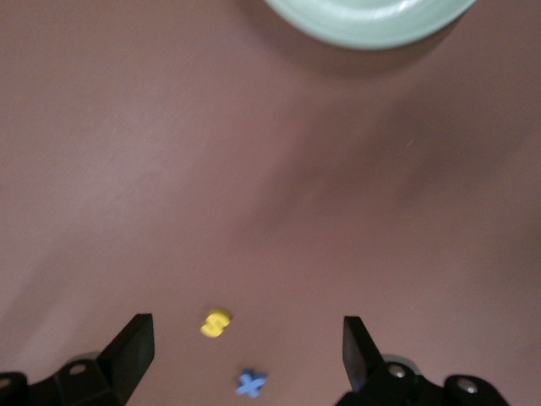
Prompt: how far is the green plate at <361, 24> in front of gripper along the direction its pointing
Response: Around 3.7 in forward.

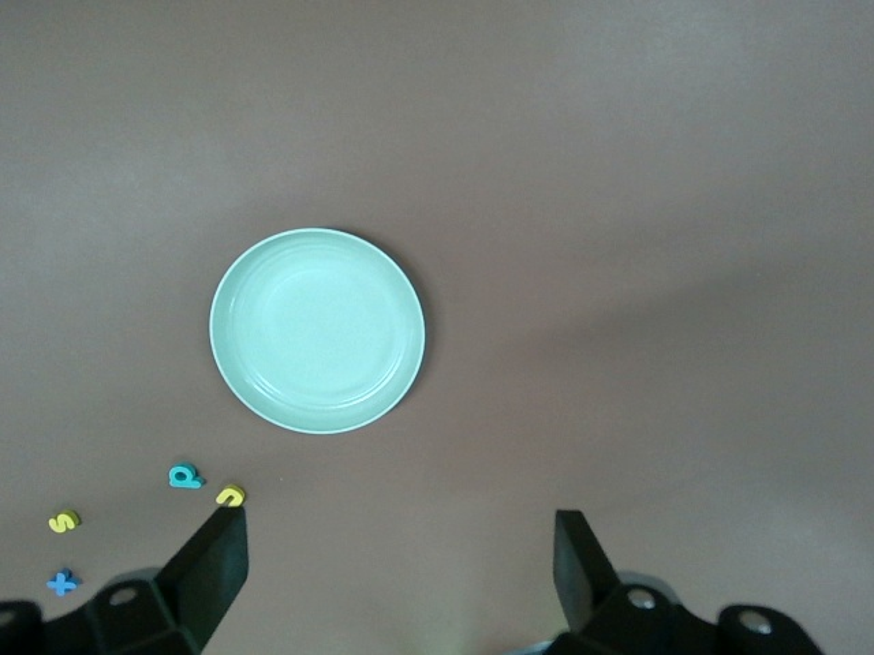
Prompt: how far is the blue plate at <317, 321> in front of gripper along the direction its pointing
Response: Around 13.9 in forward.

